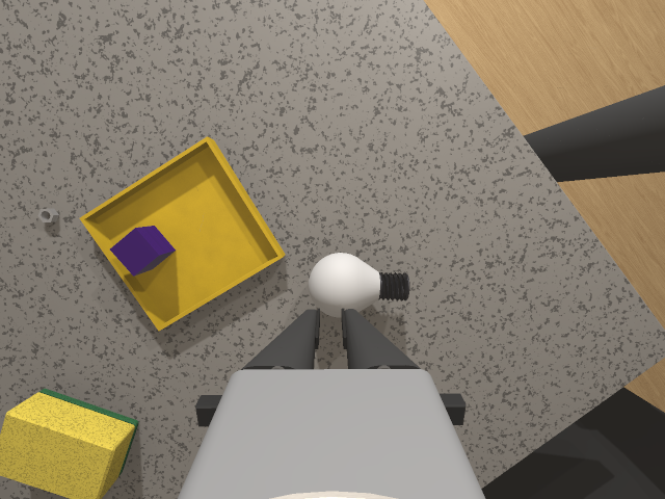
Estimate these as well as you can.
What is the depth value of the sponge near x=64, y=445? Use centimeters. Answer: That's 30.0 cm.
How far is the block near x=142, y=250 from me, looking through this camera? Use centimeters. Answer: Roughly 28.1 cm.
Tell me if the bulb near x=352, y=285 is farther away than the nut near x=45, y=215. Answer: No
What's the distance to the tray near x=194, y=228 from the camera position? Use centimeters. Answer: About 31.0 cm from the camera.
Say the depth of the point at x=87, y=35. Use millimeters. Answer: Somewhere near 288 mm.
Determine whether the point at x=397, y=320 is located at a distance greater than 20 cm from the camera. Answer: Yes
